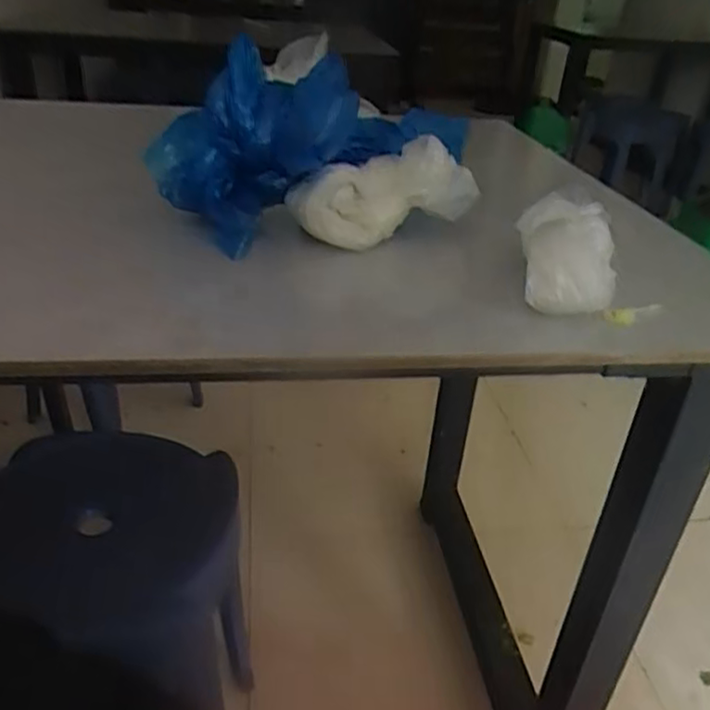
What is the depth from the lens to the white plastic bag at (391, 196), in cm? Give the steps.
Edge pixels: (299, 224), (466, 168)
Real size parallel to the image plane ≈ 13.5 cm
Apparent size = √((466 − 299)² + (224 − 168)²) = 176 px
Focal length ≈ 670 px
Depth = focal length × real size / apparent size = 670 × 13.5 / 176 = 51.4 cm
